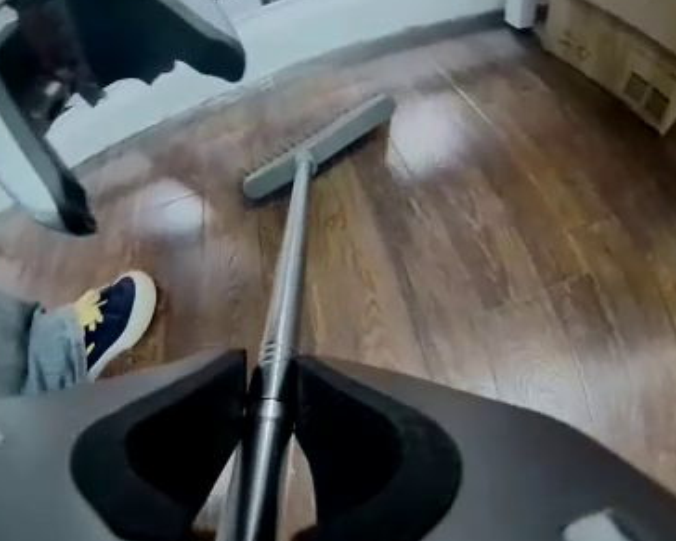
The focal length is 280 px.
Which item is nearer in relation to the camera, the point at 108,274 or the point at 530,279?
the point at 530,279

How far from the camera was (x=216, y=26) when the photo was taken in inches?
3.24

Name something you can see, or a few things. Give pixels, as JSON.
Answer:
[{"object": "handle", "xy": [286, 281]}]

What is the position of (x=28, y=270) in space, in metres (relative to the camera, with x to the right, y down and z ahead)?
(-0.792, 0.043, 0.470)

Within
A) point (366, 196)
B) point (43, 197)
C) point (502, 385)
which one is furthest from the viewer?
point (366, 196)

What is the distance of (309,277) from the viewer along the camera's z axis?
0.355 metres

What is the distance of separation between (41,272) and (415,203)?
0.823 m

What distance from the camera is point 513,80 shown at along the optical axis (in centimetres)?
41.2

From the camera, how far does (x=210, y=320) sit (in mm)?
354

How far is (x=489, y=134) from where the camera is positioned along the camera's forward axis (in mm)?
383

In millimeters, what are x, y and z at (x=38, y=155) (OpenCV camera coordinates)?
(-101, -36, 57)

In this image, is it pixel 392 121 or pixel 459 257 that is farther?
pixel 392 121

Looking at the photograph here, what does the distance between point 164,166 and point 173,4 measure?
52.2 centimetres

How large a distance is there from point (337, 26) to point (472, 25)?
1.052ft

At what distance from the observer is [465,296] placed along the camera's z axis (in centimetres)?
31.8

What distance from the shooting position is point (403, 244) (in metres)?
0.351

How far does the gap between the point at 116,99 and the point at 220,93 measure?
0.947ft

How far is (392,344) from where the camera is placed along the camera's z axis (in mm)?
314
